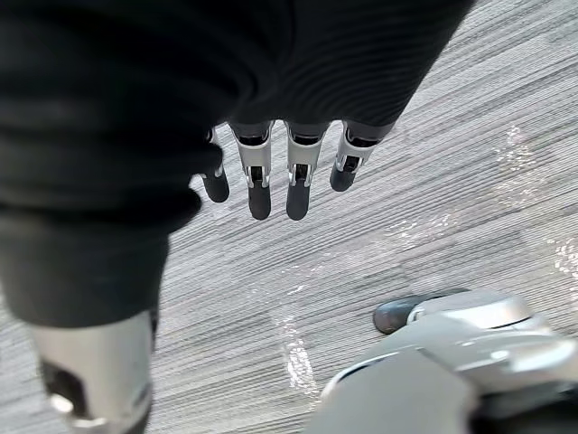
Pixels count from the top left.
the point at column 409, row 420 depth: 12.4 centimeters
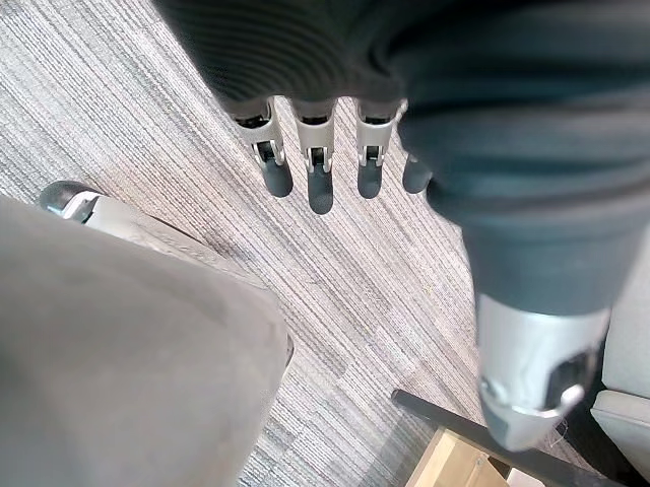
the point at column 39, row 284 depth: 10.0 centimeters
